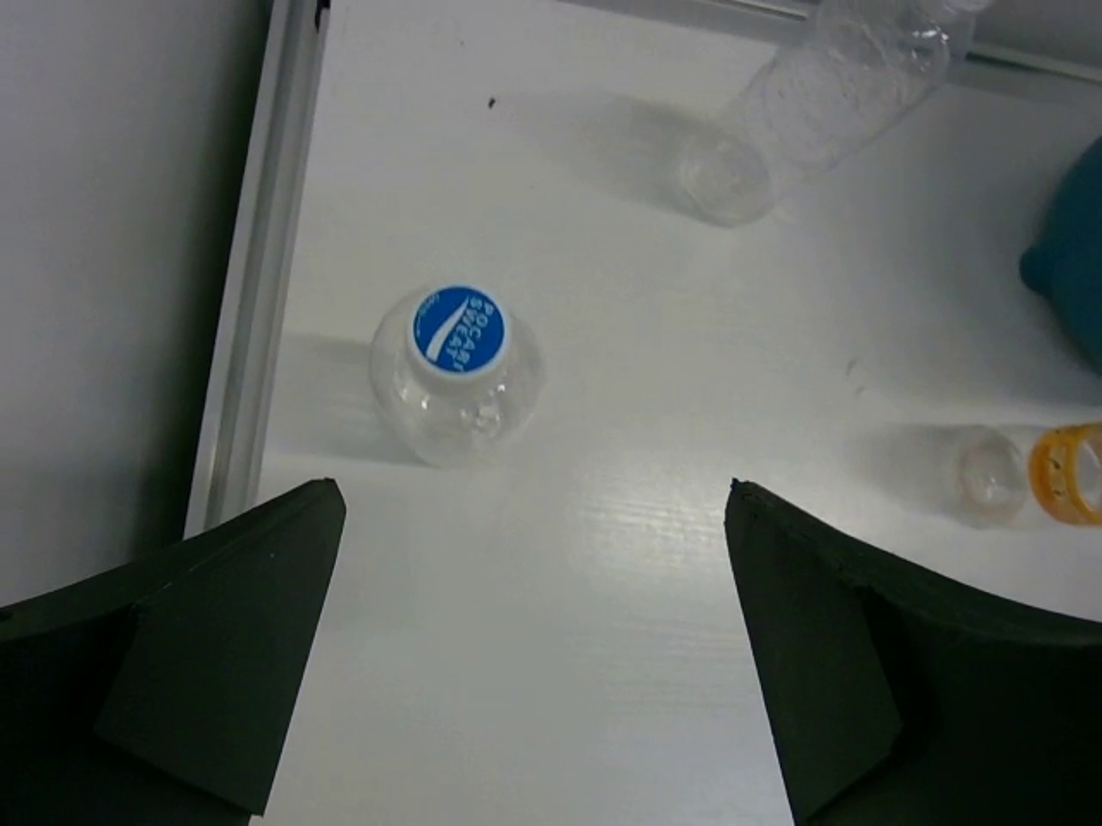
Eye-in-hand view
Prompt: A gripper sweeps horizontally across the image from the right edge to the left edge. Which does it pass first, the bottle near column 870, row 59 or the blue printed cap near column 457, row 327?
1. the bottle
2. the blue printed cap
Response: 1

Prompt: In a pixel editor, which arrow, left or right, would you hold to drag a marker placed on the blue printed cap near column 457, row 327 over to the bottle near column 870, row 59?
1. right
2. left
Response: 1

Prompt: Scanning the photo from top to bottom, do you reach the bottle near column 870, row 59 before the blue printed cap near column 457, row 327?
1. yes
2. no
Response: 1

